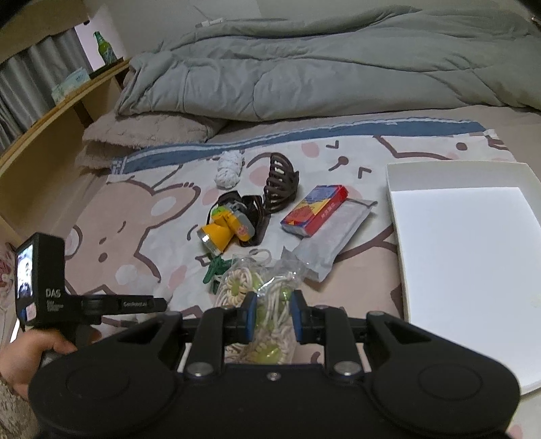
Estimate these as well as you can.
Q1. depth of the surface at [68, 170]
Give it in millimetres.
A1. 764 millimetres.

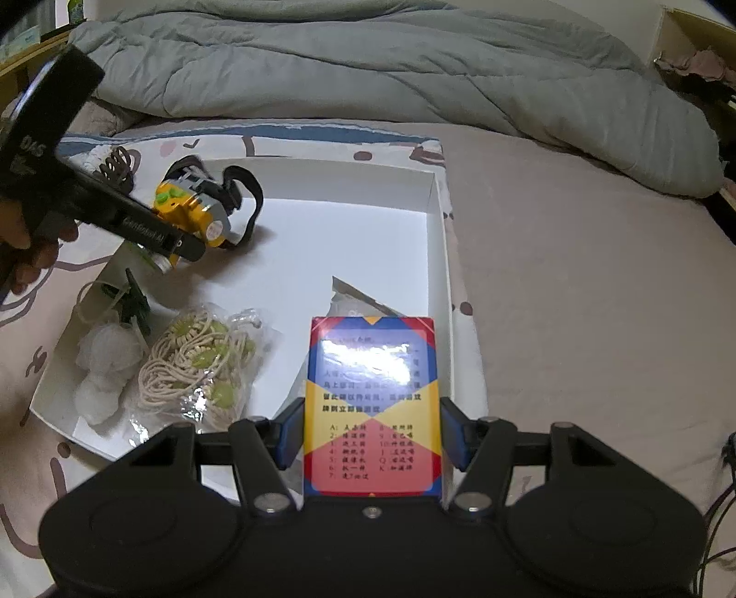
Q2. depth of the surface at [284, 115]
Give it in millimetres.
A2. 547 millimetres.

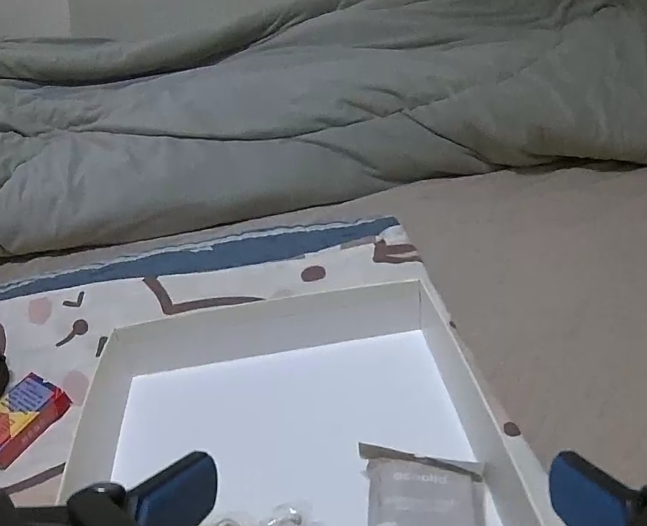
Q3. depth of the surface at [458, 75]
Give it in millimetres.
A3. 776 millimetres.

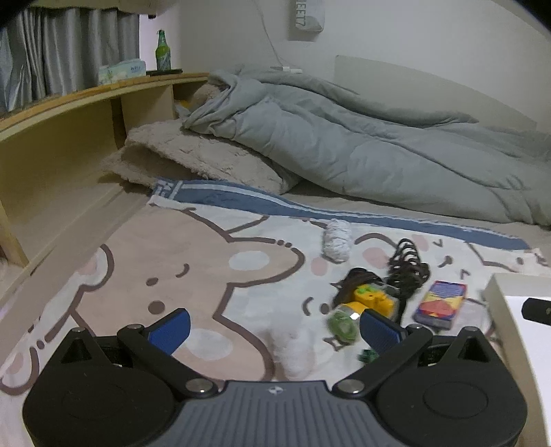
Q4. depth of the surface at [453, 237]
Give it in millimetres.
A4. 448 millimetres.

